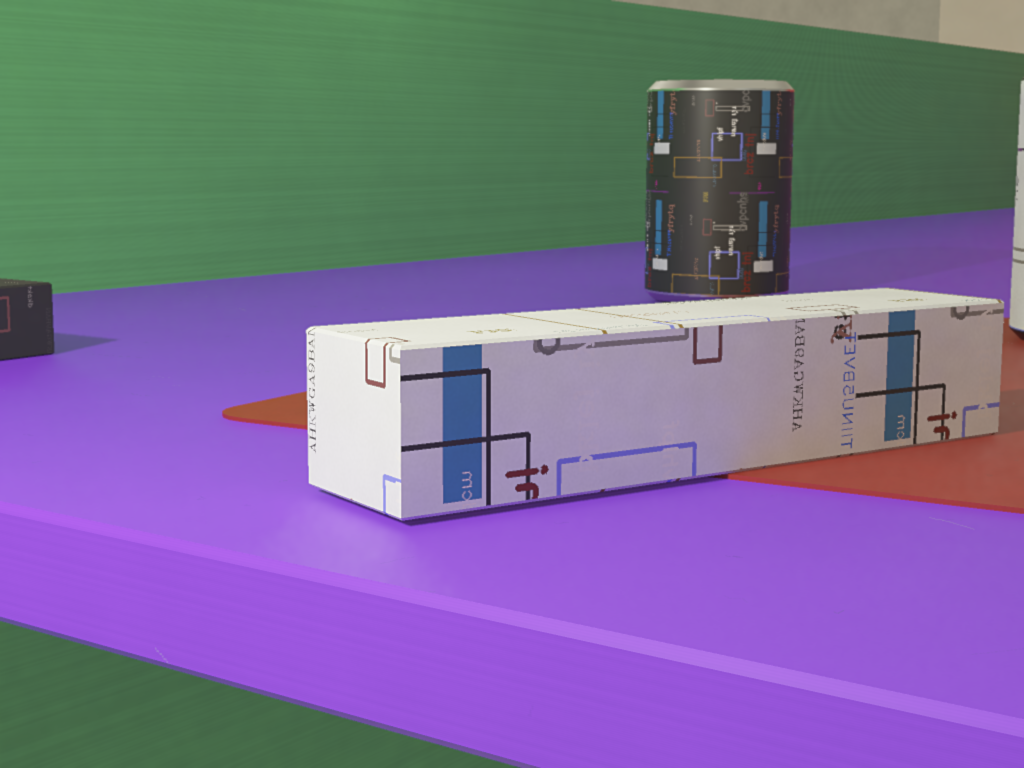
The point at [713, 160] and the point at [508, 207]: how much farther off is the second one in centimetres?

39.0 cm.

How far off is the box at [640, 394] from whoever took this picture in centimetres?

38.1 cm.

I'd like the distance from the camera to the can at [718, 189]. Report lengths in centimetres.

80.1 cm.

What's the distance to the point at [953, 161] from the camera position in centimetres?

186.7 cm.

How long would a straight line from the box at [640, 394] to the can at [718, 189] be in centimetres?

43.7 cm.

